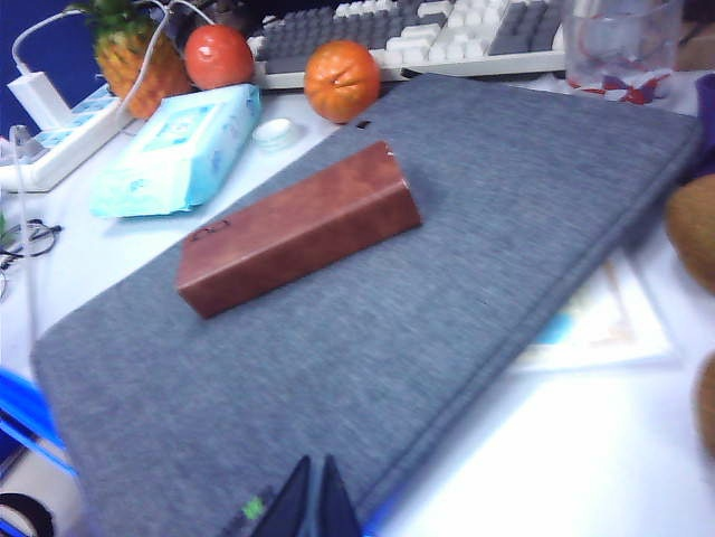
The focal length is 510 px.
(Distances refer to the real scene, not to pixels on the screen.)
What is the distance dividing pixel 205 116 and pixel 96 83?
1.235 ft

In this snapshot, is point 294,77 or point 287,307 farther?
point 294,77

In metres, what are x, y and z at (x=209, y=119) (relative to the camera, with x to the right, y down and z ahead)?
(-0.164, -0.156, 0.540)

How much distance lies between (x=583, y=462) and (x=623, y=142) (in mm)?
203

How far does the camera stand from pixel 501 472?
0.773ft

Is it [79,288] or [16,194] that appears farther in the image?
[16,194]

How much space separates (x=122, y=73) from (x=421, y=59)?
0.392 m

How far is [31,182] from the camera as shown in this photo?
2.032 feet

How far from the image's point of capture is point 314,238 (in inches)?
12.50

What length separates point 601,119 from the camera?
347mm

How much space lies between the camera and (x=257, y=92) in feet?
1.999

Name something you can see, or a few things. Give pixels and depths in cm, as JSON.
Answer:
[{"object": "case", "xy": [299, 225], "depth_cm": 31.9}]

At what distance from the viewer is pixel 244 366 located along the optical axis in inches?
11.61

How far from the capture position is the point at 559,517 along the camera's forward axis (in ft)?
0.709

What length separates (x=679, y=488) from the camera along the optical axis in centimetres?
21.1

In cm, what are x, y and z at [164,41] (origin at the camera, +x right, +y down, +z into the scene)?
(-25.4, -28.7, 65.3)

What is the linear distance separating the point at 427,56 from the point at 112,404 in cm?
42.2

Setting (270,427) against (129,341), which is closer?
(270,427)
